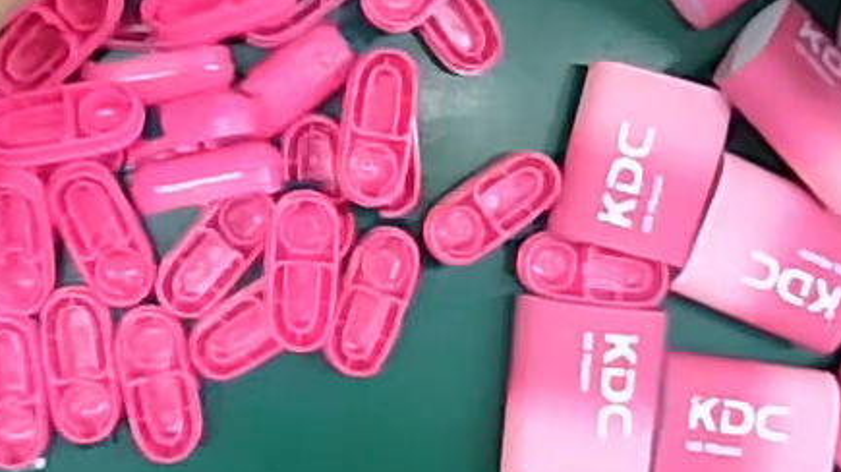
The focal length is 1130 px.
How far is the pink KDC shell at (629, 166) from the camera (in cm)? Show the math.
Edge pixels: (665, 75), (616, 253)
True size ≈ 4.2 cm
Size in the image = √((665 − 616)² + (253 − 75)²) = 185 px
Depth = focal length × true size / size in the image = 1130 × 4.2 / 185 = 25.7 cm
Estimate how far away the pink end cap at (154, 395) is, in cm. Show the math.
Edge pixels: (144, 306), (174, 464)
True size ≈ 3.6 cm
Size in the image = √((174 − 144)² + (464 − 306)²) = 161 px
Depth = focal length × true size / size in the image = 1130 × 3.6 / 161 = 25.3 cm
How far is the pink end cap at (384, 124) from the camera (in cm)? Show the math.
Edge pixels: (382, 48), (382, 219)
True size ≈ 3.8 cm
Size in the image = 219 − 48 = 171 px
Depth = focal length × true size / size in the image = 1130 × 3.8 / 171 = 25.1 cm
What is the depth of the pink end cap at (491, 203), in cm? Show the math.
Edge pixels: (426, 252), (558, 167)
True size ≈ 3.6 cm
Size in the image = √((558 − 426)² + (252 − 167)²) = 157 px
Depth = focal length × true size / size in the image = 1130 × 3.6 / 157 = 25.9 cm
